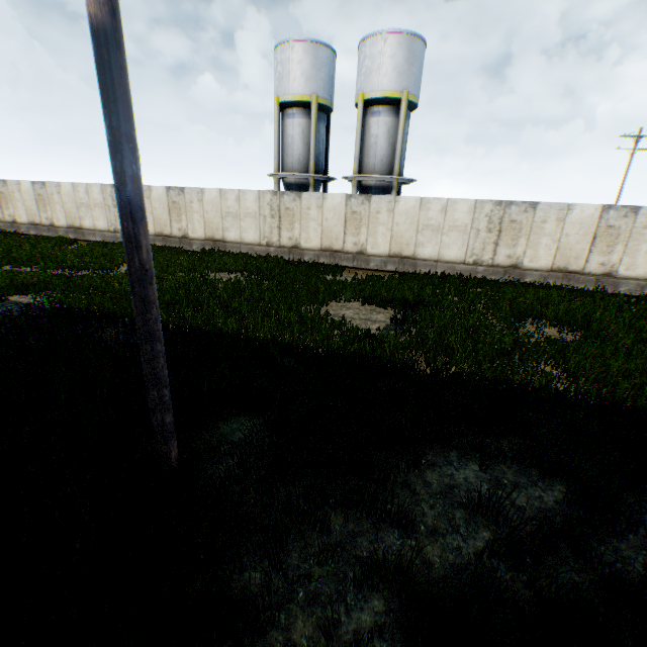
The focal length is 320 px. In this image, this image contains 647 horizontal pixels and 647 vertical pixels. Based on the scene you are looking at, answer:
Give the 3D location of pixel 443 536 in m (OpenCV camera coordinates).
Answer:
(1.25, 2.21, 3.37)

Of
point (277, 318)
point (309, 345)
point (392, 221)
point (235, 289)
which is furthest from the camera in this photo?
point (392, 221)

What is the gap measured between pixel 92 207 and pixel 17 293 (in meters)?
14.0

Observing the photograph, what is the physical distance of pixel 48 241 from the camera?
18.4 meters

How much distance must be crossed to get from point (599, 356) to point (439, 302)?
4.60 metres

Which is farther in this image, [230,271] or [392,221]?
[392,221]

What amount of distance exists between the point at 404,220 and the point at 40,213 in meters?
25.0

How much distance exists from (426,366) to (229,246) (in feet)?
51.4

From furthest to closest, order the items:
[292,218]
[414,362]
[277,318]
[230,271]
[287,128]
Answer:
[287,128] → [292,218] → [230,271] → [277,318] → [414,362]

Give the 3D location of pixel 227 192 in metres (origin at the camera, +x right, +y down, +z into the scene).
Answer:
(-5.38, -7.37, 18.20)

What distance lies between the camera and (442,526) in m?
3.47

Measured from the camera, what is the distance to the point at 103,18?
227cm

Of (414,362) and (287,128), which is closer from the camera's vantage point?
(414,362)

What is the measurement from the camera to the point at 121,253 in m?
17.3

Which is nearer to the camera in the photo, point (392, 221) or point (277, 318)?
point (277, 318)

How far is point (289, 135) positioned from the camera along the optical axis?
72.8 feet

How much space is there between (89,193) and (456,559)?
26.6 m

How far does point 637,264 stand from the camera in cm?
1380

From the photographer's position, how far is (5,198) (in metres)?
23.3

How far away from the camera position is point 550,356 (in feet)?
23.1

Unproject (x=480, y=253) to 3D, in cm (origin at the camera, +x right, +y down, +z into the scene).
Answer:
(750, -335, 1543)

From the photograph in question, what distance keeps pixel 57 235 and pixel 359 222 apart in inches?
852

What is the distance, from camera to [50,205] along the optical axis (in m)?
22.3
